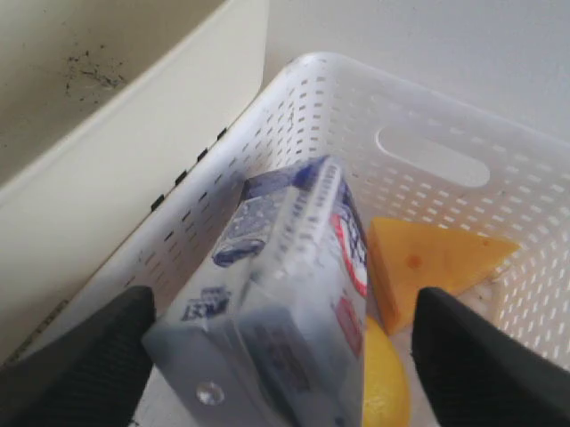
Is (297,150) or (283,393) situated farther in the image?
(297,150)

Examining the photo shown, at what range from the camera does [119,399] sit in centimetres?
9.7

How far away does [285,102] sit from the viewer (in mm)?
197

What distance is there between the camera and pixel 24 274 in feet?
0.34

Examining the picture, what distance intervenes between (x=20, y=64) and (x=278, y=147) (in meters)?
0.17

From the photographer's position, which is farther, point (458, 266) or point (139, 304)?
point (458, 266)

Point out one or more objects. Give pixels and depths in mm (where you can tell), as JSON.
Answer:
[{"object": "basket", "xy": [427, 160], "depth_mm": 211}, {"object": "carton", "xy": [303, 241]}]

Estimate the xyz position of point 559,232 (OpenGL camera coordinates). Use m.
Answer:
(0.119, -0.016, -0.190)

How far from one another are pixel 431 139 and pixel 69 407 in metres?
0.17

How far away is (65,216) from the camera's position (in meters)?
0.11

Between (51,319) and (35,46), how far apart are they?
0.20 meters

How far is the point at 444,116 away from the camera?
0.618 ft

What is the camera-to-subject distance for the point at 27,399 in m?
0.07

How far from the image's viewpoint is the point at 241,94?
0.17 meters

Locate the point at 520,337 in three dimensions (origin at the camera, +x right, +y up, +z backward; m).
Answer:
(0.100, -0.060, -0.186)

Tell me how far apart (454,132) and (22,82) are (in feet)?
0.82

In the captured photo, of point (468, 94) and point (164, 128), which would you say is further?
point (468, 94)

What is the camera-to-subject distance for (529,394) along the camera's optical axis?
0.229 ft
